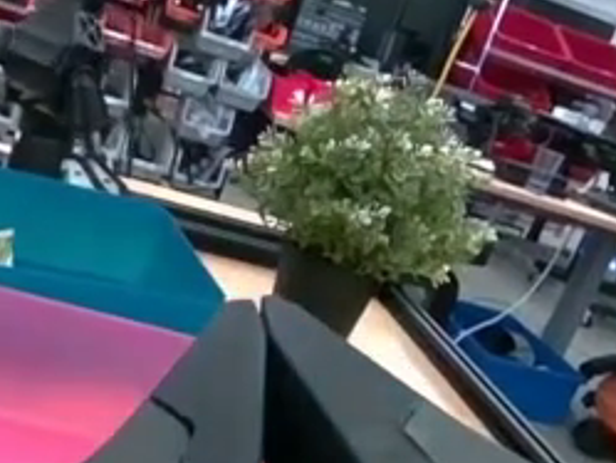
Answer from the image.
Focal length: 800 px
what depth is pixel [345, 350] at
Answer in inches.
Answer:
3.5 in.
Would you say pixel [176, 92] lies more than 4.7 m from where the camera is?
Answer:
No.
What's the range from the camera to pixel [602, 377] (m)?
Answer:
2.899 m.
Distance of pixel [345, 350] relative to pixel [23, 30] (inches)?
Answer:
25.7 in.
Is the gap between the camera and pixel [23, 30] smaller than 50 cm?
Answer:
No.
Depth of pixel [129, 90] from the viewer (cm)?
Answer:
225.4 cm.
